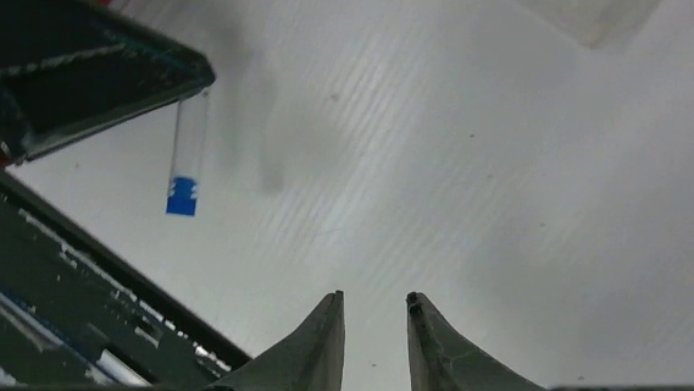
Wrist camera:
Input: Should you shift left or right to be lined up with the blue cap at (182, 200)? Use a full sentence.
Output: Horizontally, the blue cap at (182, 200) is offset from the gripper to the left.
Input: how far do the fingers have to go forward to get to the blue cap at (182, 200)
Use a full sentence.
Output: The gripper's remaining advance to be level with the blue cap at (182, 200) is 6.8cm.
